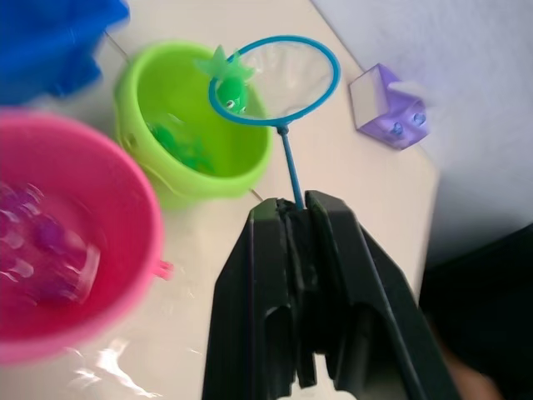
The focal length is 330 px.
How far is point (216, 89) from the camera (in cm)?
20.2
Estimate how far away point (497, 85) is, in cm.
56.5
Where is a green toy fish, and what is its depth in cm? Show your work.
Location: (231, 74)
Edges: (217, 88), (247, 67)
Size in pixels = sqrt((247 - 217)**2 + (88 - 67)**2) = 37 px
Real size ~ 2.3 cm
Distance from the camera = focal length * real size / size in pixels = 330 * 2.3 / 37 = 20.5 cm
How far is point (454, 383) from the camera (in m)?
0.053
